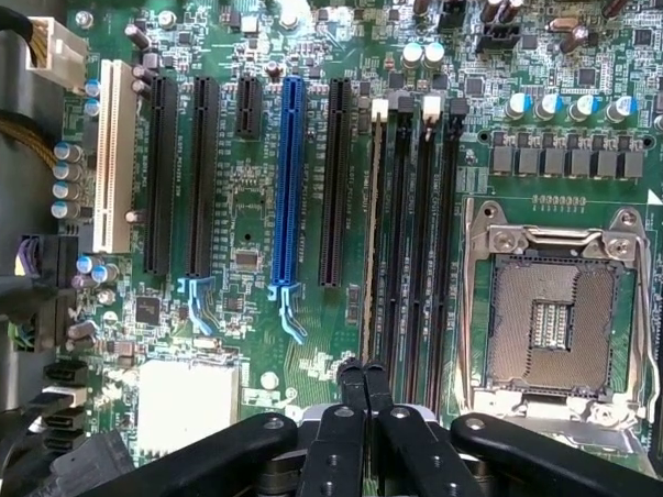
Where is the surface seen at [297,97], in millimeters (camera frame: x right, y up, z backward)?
(-15, 65, -187)

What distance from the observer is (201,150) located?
0.640ft

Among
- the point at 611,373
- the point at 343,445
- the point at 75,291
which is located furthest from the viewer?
the point at 75,291

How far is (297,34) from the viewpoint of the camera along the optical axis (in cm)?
19.7

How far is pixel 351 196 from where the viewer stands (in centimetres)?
19.4

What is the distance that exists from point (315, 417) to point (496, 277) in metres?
0.109

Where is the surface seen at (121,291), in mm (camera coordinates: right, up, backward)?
(-101, -21, -206)

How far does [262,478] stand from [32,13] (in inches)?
8.86

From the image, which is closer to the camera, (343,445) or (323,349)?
(343,445)

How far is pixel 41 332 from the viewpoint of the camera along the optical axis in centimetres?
18.8

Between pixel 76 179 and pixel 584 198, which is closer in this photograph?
pixel 584 198

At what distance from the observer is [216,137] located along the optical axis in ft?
0.652

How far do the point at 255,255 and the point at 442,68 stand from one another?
0.384 feet

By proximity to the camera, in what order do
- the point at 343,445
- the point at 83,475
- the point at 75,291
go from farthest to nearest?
1. the point at 75,291
2. the point at 83,475
3. the point at 343,445

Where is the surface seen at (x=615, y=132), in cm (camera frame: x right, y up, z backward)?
(11.9, 4.9, -18.2)

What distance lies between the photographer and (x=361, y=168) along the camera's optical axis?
193mm

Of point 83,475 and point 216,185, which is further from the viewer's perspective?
point 216,185

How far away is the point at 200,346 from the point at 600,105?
0.206 meters

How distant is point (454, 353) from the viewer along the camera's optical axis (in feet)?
0.615

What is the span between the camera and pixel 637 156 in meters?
0.175

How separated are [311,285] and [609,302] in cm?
12.7

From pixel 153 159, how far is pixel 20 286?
76 mm

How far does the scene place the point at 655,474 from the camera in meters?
0.175
